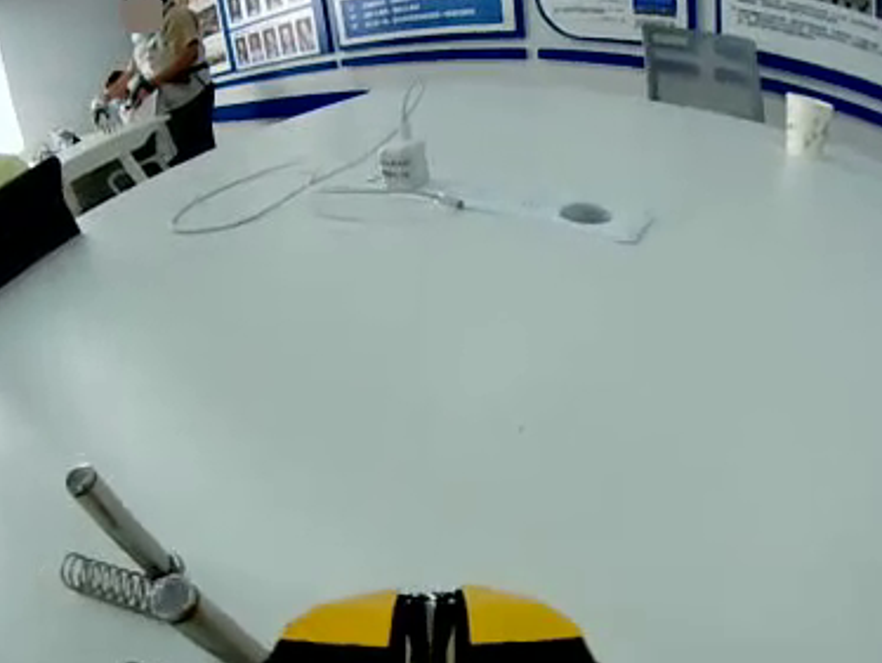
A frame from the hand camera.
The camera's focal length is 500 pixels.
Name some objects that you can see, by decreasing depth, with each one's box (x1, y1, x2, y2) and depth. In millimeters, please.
gray mesh chair: [641, 21, 764, 123], 1263 mm
white paper cup: [785, 92, 835, 158], 458 mm
metal spring: [59, 552, 151, 616], 146 mm
metal rod: [66, 465, 184, 578], 118 mm

